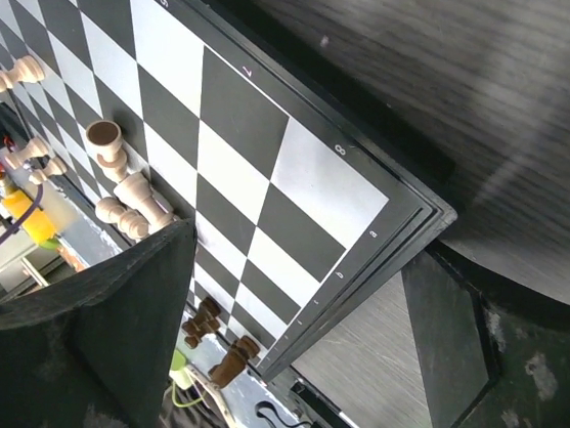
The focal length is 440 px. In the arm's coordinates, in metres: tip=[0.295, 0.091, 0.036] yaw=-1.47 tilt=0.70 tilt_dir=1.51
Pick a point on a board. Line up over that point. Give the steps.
Board: pixel (314, 213)
Spot straight below the gripper: (312, 216)
Gap right in the picture ≈ 0.001 m
Gap up in the picture ≈ 0.002 m
Picture right, in the arm's axes = (cos(yaw), sin(yaw)) = (cos(-1.47), sin(-1.47)) = (0.101, -0.995)
Picture up, in the arm's axes = (-sin(yaw), cos(yaw)) = (0.995, 0.101)
Move = gap right × picture right + gap up × picture up = 0.001 × (0.101, -0.995) + 0.002 × (0.995, 0.101) = (0.002, -0.001) m
Goal = tip + move = (0.295, 0.091) + (0.002, -0.001) = (0.297, 0.090) m
Length of the move = √(0.002² + (-0.001)²) = 0.002 m
Lined up before moving (within 0.02 m)? 0.002 < 0.02, so yes
